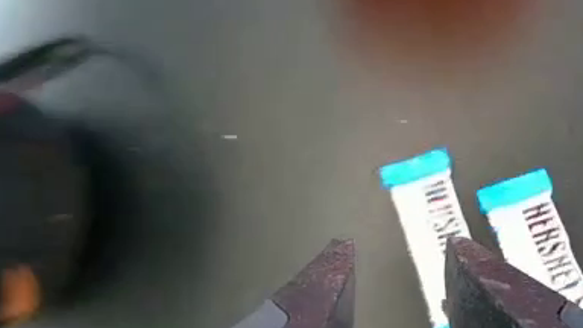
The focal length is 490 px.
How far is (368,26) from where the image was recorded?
0.27 meters

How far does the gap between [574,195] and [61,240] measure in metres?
0.27

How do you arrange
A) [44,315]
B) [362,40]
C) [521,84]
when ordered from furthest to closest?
[44,315] > [362,40] > [521,84]

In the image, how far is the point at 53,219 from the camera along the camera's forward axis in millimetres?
275

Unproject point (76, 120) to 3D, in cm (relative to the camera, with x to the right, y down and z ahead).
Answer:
(-13.5, -2.7, 32.6)

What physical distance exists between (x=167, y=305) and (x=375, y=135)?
0.15m

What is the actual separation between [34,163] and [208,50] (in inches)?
4.43

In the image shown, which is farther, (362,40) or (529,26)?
(362,40)

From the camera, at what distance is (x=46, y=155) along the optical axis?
27.4 cm

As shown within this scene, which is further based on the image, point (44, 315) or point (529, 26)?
point (44, 315)

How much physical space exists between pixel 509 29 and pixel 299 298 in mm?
223

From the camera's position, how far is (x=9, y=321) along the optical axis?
0.28m

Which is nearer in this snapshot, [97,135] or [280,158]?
[280,158]

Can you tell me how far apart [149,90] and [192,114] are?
0.03 meters

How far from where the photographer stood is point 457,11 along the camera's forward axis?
255mm

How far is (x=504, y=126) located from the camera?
0.24 metres

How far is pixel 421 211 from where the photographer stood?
0.25 metres

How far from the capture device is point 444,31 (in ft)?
0.84

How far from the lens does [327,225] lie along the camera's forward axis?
26.4 centimetres

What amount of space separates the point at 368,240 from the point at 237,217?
0.08 meters

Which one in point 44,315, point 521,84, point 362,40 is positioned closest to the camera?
point 521,84

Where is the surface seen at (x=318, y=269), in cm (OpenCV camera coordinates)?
(0.5, 1.8, 8.5)

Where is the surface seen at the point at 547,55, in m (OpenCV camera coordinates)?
(0.129, -0.055, 0.237)
